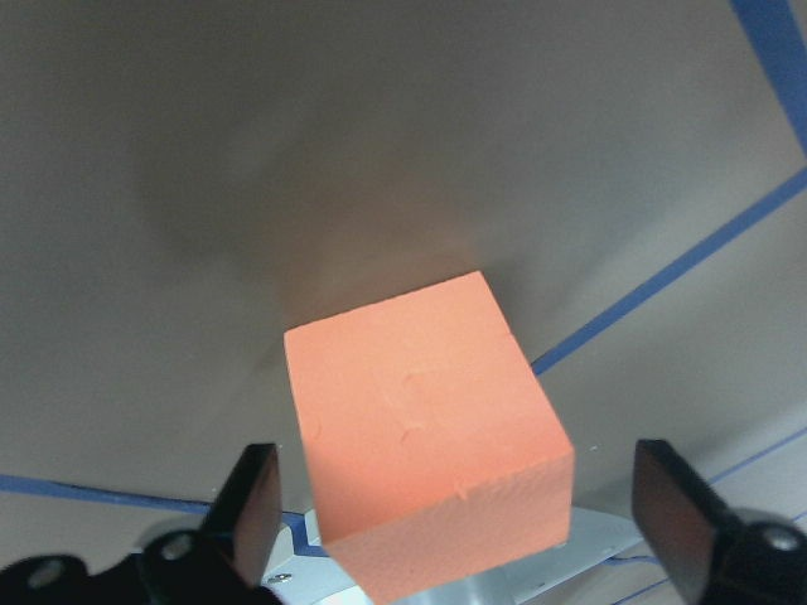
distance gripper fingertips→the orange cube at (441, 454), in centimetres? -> 2.2 centimetres
